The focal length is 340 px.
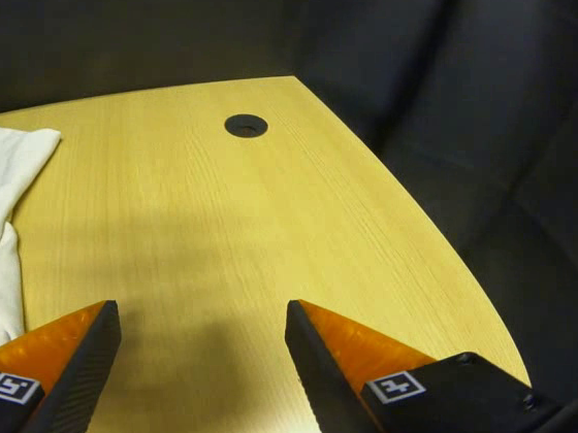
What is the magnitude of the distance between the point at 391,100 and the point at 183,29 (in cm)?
38.2

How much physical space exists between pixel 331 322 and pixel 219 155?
0.857 feet

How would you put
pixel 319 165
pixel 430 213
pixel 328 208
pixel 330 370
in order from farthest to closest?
pixel 430 213 > pixel 319 165 > pixel 328 208 > pixel 330 370

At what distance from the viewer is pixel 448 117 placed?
0.475 metres

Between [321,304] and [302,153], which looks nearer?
[321,304]

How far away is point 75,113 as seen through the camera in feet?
1.161

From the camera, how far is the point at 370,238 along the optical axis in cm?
29.8

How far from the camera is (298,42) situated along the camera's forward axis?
0.441 m

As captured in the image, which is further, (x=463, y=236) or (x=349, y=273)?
(x=463, y=236)

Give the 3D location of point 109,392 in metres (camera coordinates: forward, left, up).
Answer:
(0.173, 0.107, -0.144)

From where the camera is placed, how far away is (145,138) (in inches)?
13.51

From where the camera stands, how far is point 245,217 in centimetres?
29.4

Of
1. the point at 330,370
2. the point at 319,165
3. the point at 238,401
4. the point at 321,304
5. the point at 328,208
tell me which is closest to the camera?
the point at 330,370

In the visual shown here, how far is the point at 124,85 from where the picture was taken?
390mm

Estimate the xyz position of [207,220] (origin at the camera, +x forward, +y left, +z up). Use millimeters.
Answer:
(286, 71, -4)

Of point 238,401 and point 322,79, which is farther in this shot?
point 322,79

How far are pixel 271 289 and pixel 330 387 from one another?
0.519 feet

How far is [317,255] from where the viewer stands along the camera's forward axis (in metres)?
0.279

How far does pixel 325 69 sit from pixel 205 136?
268mm

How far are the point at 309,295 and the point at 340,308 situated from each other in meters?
0.028

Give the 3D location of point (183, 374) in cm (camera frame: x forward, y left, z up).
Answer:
(19.5, 6.2, -12.6)

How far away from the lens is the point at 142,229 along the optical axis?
266mm

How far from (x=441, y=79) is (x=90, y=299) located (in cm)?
57.0
